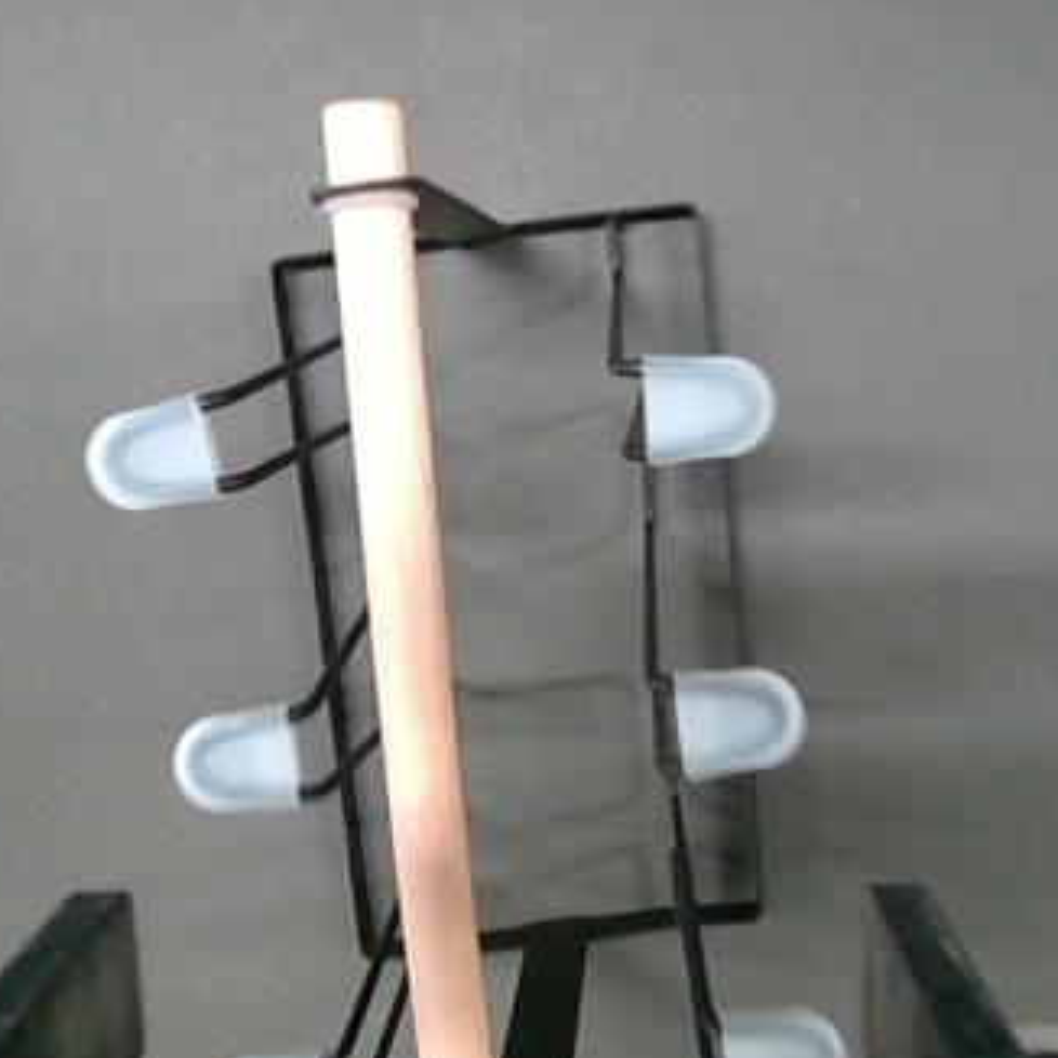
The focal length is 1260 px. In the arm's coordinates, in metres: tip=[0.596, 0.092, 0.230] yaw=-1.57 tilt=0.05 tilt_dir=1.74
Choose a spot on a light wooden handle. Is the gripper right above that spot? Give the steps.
Light wooden handle: at (361, 134)
Where the gripper would land: (593, 622)
Offset right in the picture ≈ -0.026 m
Offset up in the picture ≈ 0.117 m
Picture right, in the arm's axes = (cos(yaw), sin(yaw)) = (cos(-1.57), sin(-1.57)) = (0.001, -1.000)
Picture up, in the arm's axes = (-sin(yaw), cos(yaw)) = (1.000, 0.001)
Move = offset right × picture right + offset up × picture up = -0.026 × (0.001, -1.000) + 0.117 × (1.000, 0.001) = (0.117, 0.026) m
Target = tip + move = (0.596, 0.092) + (0.117, 0.026) = (0.713, 0.118) m
Distance to move = √(0.117² + 0.026²) = 0.120 m
Lined up (within 0.02 m)? 0.120 ≥ 0.02, so no
